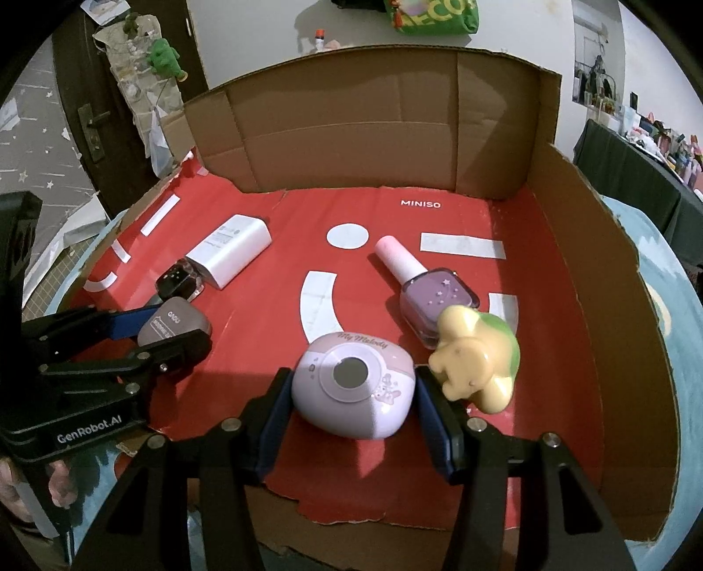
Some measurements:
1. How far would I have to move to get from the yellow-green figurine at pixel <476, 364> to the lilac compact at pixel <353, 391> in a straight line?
around 0.046 metres
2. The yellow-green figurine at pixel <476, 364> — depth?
around 0.087 metres
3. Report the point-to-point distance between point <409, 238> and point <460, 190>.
around 0.081 metres
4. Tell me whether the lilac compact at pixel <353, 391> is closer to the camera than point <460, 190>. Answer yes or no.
yes
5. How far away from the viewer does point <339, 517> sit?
around 0.082 metres
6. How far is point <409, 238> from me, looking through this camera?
around 0.193 metres
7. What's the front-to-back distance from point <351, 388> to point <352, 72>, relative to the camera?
around 0.058 metres
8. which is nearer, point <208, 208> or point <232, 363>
point <232, 363>
